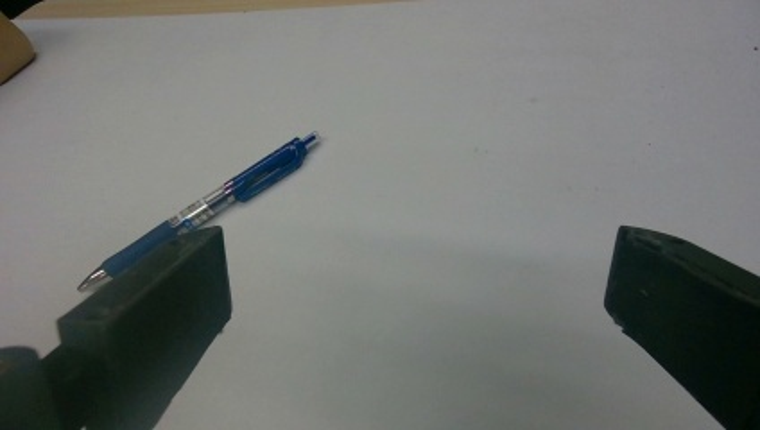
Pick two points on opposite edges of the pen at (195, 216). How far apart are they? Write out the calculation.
Real size ≈ 15.0 cm
Edge pixels: (80, 290), (320, 138)
Size in pixels = sqrt((320 - 80)^2 + (290 - 138)^2) = 284 px
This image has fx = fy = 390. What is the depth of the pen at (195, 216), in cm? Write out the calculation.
Depth = focal length * real size / size in pixels = 390 * 15.0 / 284 = 20.6 cm
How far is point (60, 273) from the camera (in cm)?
21.4
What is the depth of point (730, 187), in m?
0.175
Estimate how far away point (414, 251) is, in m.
0.183
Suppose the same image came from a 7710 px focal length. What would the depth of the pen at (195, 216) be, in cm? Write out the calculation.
Depth = focal length * real size / size in pixels = 7710 * 15.0 / 284 = 407.2 cm
